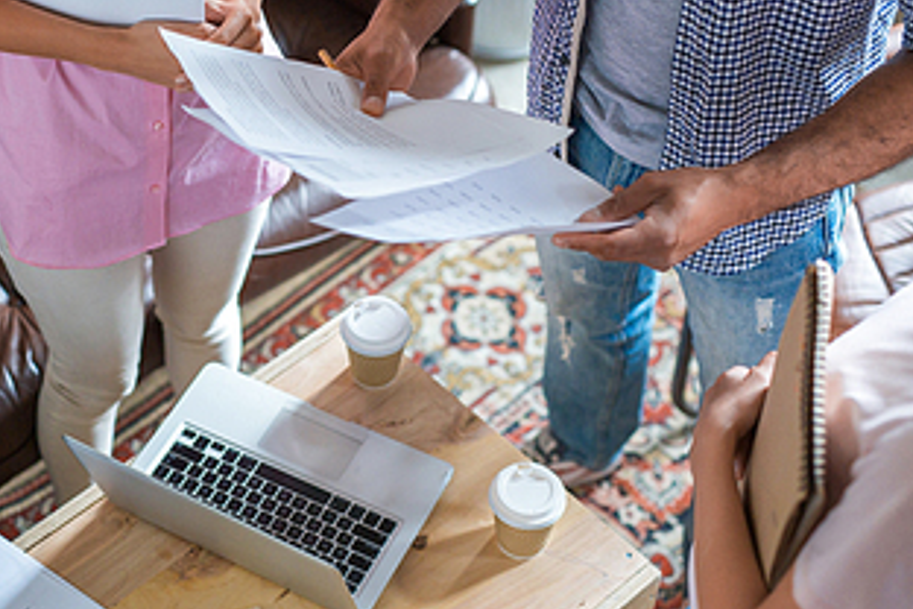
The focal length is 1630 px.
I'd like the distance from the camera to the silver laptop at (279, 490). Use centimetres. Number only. 160.6
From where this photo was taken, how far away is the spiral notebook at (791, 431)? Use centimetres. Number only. 113.5
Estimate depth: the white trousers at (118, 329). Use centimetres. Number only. 178.7
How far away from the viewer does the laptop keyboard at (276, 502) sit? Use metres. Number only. 1.597
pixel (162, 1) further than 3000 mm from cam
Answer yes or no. No
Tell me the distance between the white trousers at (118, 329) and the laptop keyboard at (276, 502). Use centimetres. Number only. 30.2
